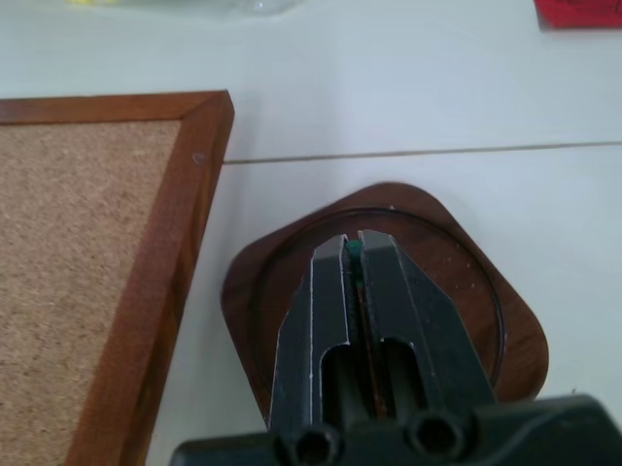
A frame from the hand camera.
**Estimate the distance from the camera to the surface at (x=109, y=128). (in centimetres) Round it. Tell me briefly.**
The depth is 18 cm.

**Estimate the distance from the camera to the surface at (x=269, y=154). (in centimetres) Round it. Tell me briefly.**
The depth is 18 cm.

**Estimate the distance from the camera to the surface at (x=400, y=313). (in centimetres) Round it. Tell me briefly.**
The depth is 7 cm.

**Estimate the distance from the camera to the surface at (x=460, y=321). (in centimetres) Round it. Tell me briefly.**
The depth is 6 cm.

